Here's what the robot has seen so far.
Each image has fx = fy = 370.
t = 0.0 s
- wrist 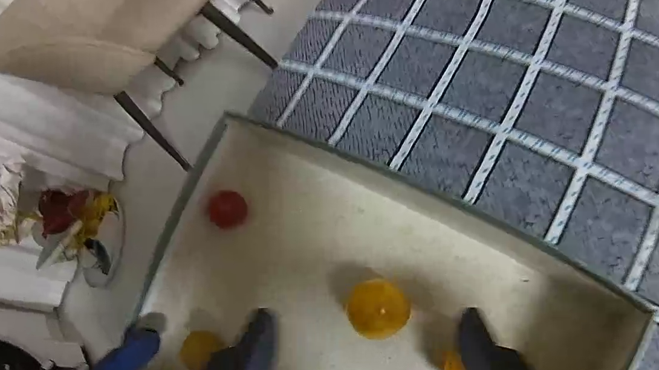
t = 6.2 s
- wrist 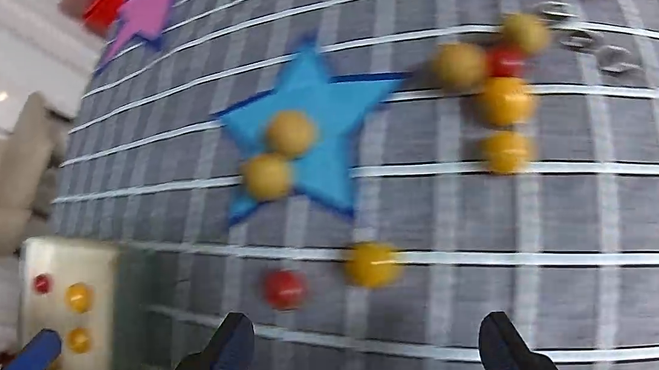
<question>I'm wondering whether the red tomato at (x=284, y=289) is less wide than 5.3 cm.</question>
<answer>yes</answer>
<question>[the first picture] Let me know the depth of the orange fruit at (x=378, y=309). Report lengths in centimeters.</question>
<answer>13.5</answer>
